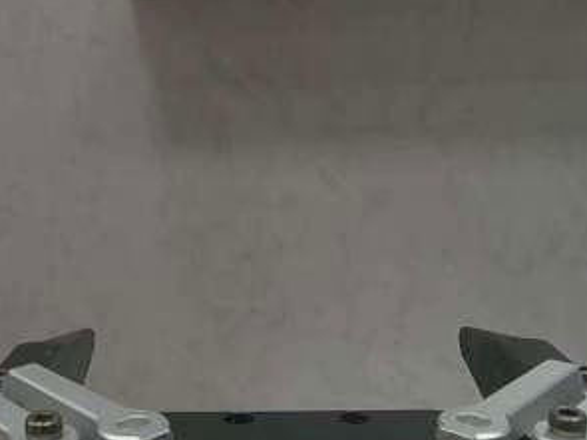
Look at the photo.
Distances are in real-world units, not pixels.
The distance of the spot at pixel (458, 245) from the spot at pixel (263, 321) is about 170 mm.
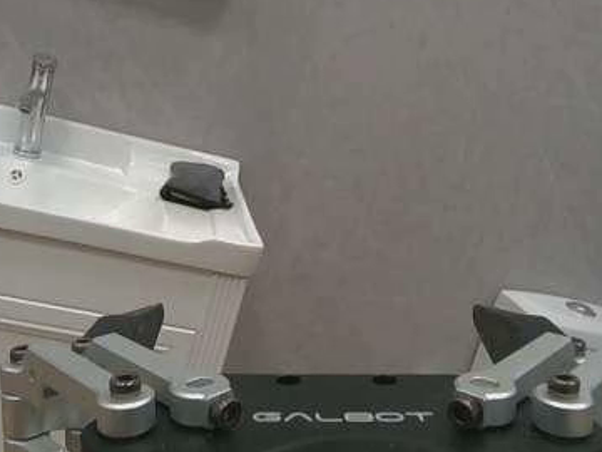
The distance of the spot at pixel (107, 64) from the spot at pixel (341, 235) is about 599 mm.
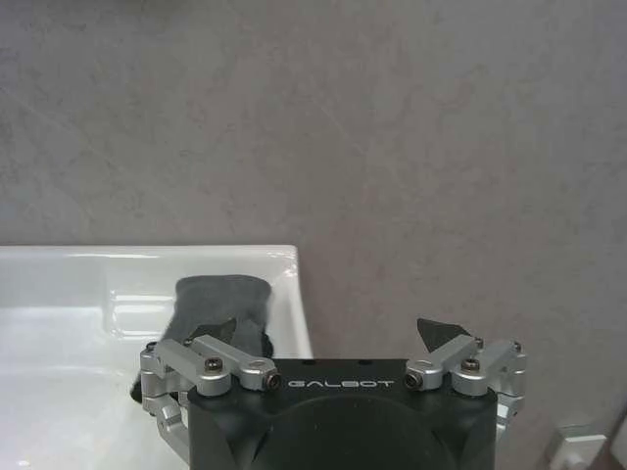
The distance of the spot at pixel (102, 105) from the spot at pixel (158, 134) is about 56 mm.
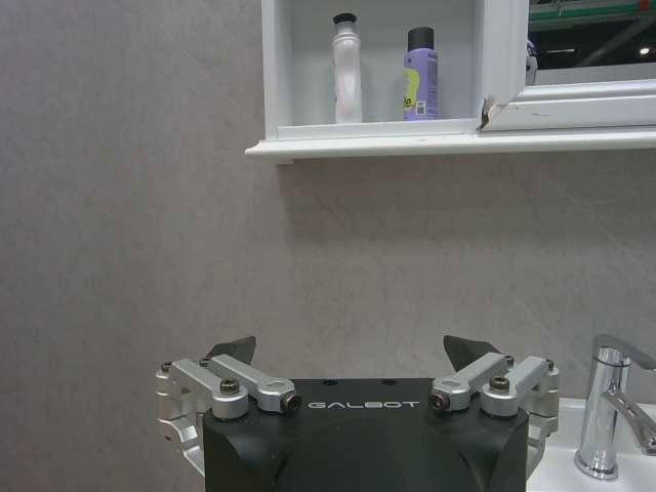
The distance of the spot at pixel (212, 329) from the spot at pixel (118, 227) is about 243 mm.
